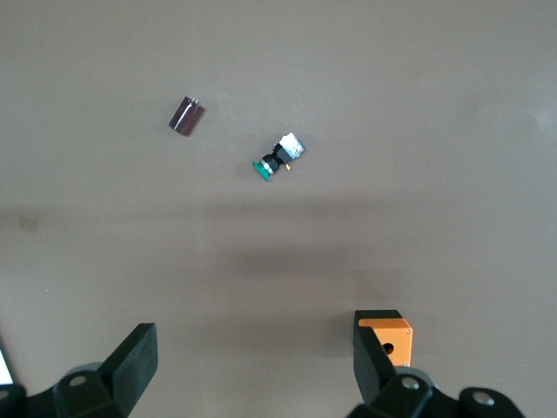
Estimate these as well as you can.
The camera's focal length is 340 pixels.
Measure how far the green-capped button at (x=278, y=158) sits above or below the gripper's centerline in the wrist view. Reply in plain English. To bring the jaws onto the green-capped button at (x=278, y=158) vertically in the wrist view, the gripper should travel 98 mm up.
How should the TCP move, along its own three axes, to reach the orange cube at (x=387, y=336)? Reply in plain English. Using the gripper's own axes, the move from the fingertips to the orange cube at (x=387, y=336) is 183 mm right, 181 mm down and 346 mm forward.
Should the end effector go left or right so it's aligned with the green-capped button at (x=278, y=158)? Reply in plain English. With the gripper as reference, the green-capped button at (x=278, y=158) sits to the right.
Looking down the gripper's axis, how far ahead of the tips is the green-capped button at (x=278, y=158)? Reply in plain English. The gripper's remaining advance to be level with the green-capped button at (x=278, y=158) is 365 mm.
